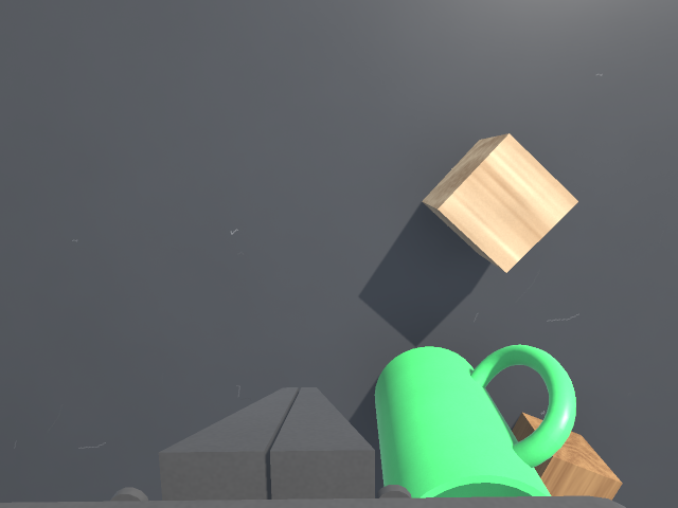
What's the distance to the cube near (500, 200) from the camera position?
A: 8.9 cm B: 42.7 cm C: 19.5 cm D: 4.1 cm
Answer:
C
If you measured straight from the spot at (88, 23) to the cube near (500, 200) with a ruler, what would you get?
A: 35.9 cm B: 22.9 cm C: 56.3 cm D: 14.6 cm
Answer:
B
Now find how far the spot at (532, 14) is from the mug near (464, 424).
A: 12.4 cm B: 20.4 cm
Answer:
B
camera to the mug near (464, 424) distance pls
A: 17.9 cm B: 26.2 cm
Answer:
A
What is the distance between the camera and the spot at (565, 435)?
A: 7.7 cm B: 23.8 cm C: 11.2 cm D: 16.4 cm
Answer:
D
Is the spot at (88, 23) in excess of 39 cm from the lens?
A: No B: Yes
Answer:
A
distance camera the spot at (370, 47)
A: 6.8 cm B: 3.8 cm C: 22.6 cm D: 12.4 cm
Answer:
C
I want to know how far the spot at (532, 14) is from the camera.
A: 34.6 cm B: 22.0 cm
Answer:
B
